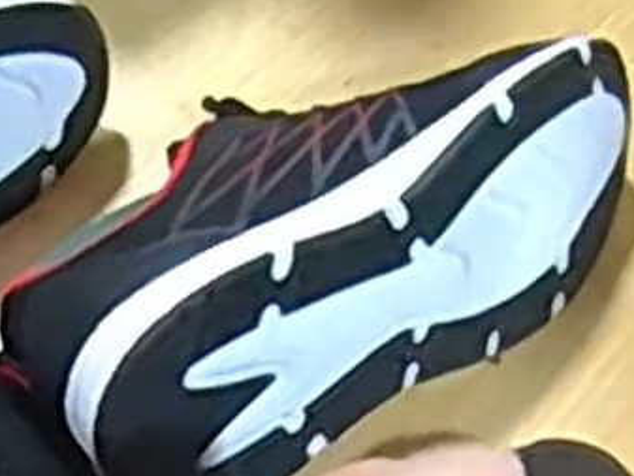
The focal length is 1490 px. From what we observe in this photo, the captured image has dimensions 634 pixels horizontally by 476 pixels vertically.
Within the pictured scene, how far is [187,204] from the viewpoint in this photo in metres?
0.486

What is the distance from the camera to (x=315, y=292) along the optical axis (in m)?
0.465

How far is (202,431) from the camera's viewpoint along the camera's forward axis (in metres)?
0.448

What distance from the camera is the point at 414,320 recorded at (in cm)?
50.0

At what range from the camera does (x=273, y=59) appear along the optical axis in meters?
0.654

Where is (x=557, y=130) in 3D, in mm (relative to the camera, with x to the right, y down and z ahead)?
(86, -38, 527)

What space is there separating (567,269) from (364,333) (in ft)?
0.346

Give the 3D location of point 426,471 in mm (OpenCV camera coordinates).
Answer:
(25, 54, 345)

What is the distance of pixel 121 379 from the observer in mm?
426

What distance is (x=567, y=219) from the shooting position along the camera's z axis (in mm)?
542

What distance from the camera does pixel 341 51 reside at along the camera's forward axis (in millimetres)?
656

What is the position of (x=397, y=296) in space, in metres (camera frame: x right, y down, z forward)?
(0.027, 0.019, 0.491)

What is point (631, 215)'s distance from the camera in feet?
1.948
